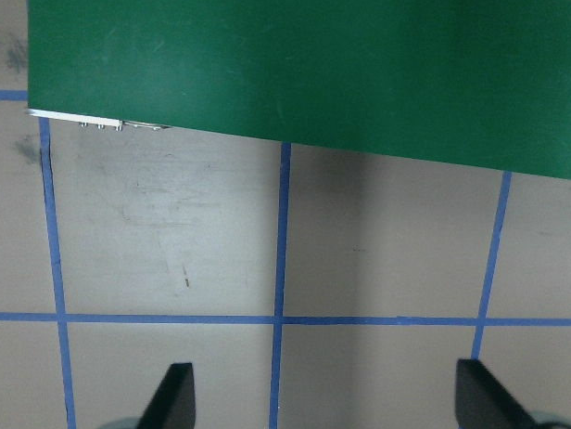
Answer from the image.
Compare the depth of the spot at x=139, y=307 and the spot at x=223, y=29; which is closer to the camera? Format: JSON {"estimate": "spot at x=223, y=29"}
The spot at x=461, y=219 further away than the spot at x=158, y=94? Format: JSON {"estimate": true}
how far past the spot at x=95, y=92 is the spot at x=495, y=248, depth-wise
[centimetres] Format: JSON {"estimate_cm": 14.0}
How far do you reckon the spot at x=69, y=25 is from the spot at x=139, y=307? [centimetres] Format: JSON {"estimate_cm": 29.4}
